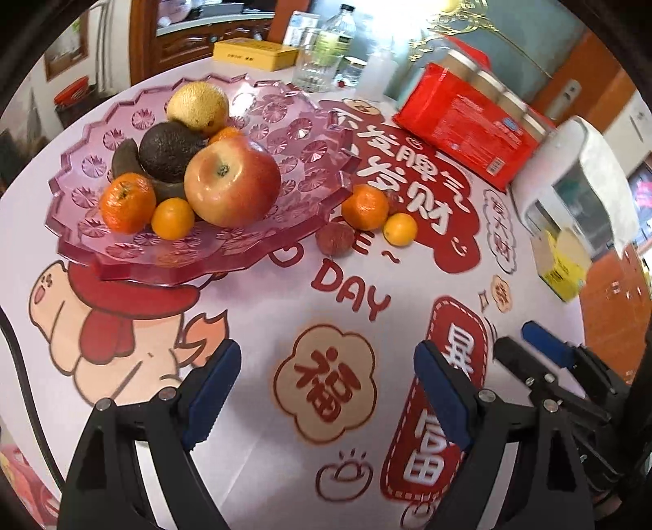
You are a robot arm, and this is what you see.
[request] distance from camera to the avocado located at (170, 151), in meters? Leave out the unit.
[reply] 0.169
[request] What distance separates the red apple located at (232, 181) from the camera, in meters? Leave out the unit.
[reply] 0.145
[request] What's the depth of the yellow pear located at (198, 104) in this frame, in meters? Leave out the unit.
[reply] 0.167
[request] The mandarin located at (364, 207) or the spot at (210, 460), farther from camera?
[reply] mandarin located at (364, 207)
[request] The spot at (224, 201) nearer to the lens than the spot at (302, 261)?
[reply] yes
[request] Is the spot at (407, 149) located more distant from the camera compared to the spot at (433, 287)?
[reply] yes
